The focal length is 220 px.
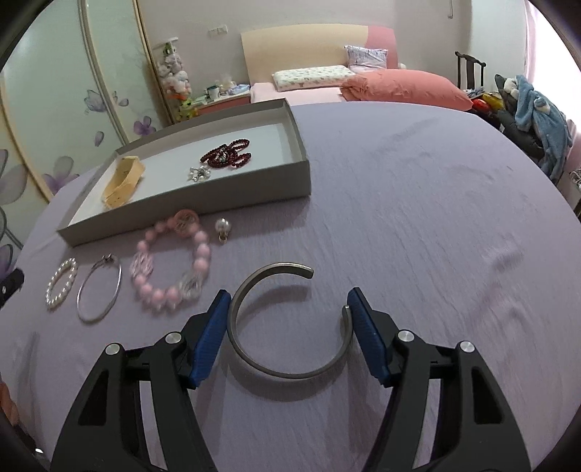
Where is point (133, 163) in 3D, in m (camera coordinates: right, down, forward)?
(-0.208, -0.097, 0.234)

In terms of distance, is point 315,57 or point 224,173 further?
point 315,57

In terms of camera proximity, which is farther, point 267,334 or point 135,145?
point 135,145

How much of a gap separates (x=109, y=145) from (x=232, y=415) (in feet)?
5.264

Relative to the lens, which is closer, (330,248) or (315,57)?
(330,248)

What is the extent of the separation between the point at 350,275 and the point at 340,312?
2.6 cm

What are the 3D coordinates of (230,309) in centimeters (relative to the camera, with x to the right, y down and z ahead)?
(-3.3, 4.1, 11.9)

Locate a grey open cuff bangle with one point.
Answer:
[291,319]

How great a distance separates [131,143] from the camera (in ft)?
0.992

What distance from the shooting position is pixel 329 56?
154.8 centimetres

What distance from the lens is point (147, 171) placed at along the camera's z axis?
27.2cm

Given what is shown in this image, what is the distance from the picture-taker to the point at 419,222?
0.157m

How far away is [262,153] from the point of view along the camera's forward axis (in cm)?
24.5

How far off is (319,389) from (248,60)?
2206 mm

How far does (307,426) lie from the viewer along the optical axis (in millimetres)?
82

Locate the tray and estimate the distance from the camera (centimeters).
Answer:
[232,192], 17.2 centimeters

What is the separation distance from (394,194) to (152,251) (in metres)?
0.218

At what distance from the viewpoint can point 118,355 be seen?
5.2 centimetres

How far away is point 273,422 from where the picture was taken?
0.085 m

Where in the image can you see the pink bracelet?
(170, 264)
